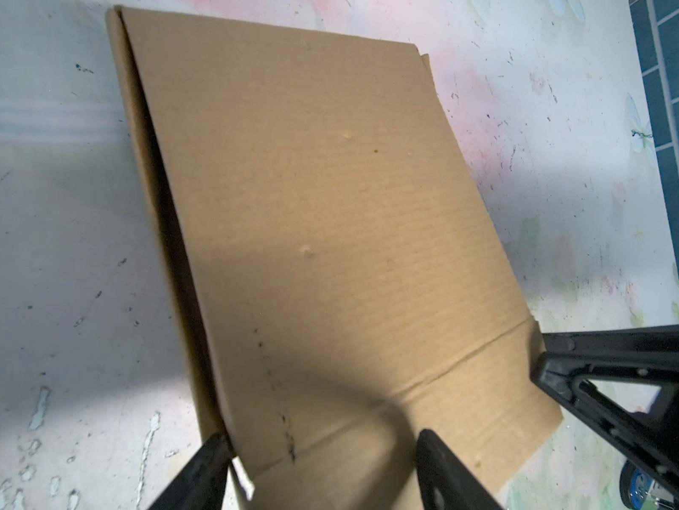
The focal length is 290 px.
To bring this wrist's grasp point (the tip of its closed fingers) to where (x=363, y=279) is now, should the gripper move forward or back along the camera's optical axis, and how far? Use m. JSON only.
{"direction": "forward", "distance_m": 0.020}

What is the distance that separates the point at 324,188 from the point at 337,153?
1.8cm

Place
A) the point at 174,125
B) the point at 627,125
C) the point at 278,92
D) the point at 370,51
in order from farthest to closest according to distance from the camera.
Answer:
the point at 627,125, the point at 370,51, the point at 278,92, the point at 174,125

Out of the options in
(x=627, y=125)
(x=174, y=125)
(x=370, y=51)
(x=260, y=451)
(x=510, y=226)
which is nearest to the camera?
(x=260, y=451)

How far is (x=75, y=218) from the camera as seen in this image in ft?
0.426

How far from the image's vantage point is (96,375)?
0.123 metres

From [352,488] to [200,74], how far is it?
14.1 centimetres

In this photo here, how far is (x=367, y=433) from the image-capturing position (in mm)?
89

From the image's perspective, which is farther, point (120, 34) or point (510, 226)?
point (510, 226)

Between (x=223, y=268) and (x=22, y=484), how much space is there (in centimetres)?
13.2

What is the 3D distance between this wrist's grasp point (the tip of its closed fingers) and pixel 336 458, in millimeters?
9

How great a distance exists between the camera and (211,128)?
101 millimetres

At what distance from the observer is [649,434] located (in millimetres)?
138

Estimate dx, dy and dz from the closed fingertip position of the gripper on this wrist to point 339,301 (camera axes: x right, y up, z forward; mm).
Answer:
(7, 42, 12)

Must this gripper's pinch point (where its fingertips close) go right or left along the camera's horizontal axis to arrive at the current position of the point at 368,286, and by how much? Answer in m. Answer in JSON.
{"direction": "right", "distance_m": 0.018}

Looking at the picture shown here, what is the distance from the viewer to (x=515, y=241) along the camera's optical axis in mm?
296

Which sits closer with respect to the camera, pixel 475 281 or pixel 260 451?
pixel 260 451

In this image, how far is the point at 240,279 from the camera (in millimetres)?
89

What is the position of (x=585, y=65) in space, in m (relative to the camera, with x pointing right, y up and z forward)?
(0.319, 0.230, 0.422)

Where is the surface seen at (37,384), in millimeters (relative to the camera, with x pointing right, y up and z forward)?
(-134, -53, 113)

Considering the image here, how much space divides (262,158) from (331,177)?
1.09 inches

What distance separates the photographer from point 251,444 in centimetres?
7.4

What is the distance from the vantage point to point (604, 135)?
1.388 ft

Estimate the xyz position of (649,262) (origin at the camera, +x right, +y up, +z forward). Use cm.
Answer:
(44.1, -1.1, 44.3)

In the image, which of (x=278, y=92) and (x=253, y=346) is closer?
(x=253, y=346)

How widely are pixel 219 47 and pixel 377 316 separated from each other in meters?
0.114
